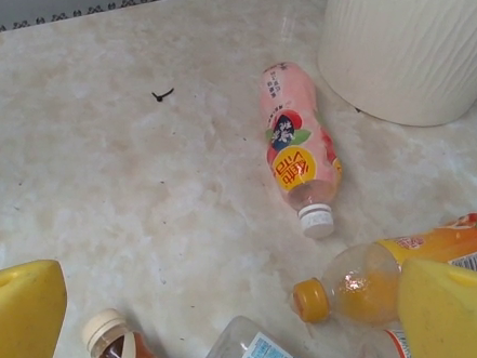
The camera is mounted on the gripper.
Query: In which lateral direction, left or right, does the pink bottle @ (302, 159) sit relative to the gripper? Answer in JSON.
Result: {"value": "right"}
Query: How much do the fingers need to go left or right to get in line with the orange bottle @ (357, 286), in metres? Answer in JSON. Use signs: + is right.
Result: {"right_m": 0.100}
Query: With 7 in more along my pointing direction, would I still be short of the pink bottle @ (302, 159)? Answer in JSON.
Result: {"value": true}
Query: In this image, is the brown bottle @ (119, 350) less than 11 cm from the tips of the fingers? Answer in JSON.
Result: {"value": false}
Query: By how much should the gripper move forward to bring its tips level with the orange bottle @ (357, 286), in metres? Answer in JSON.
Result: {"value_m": 0.173}
